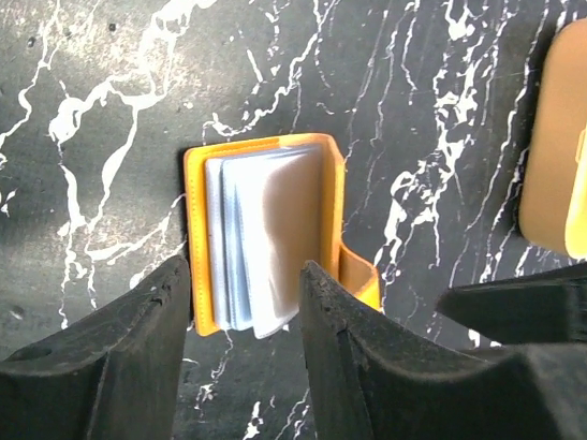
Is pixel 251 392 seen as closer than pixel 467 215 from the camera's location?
Yes

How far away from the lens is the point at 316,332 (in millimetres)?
115

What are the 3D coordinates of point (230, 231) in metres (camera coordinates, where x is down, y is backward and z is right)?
(0.006, -0.237, -0.033)

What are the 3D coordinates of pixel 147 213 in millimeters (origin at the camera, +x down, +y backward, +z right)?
(-3, -225, -73)

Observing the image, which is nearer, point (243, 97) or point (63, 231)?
point (63, 231)

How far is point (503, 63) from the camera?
1.160 feet

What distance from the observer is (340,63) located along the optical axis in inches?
10.58

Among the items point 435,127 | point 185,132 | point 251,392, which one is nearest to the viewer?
point 185,132

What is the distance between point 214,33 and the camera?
0.723 feet

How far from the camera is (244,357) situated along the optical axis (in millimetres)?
284

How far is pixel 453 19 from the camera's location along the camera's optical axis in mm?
311

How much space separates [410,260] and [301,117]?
148 millimetres

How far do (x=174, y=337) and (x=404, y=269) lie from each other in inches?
9.92

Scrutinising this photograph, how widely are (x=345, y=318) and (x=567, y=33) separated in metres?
0.366

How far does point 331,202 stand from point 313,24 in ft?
0.320

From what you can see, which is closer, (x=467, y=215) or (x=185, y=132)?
(x=185, y=132)

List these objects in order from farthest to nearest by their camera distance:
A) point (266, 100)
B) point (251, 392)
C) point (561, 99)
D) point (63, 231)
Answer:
1. point (561, 99)
2. point (251, 392)
3. point (266, 100)
4. point (63, 231)

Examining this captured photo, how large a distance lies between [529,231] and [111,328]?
1.296 feet

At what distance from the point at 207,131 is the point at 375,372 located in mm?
188

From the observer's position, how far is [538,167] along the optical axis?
1.267 feet

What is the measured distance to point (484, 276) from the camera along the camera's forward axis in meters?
0.413

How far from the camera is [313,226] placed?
0.257 metres

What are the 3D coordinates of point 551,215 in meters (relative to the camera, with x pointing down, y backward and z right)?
(-0.004, -0.385, 0.203)
